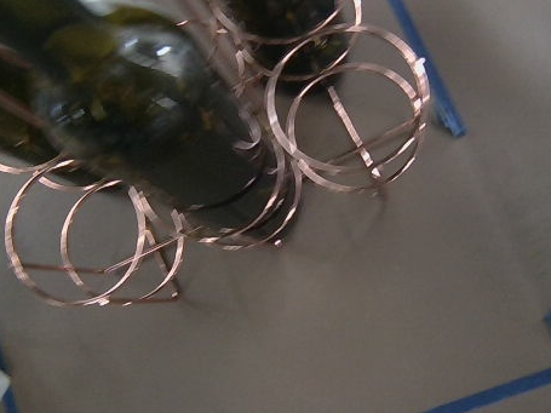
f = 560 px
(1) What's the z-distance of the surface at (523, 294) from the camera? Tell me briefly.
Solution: The z-distance from the camera to the surface at (523, 294) is 38.1 cm.
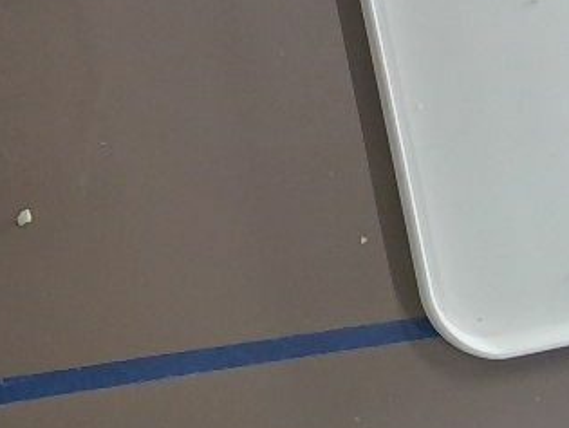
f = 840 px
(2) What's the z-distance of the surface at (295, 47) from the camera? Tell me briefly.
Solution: The z-distance from the camera to the surface at (295, 47) is 38.4 cm.
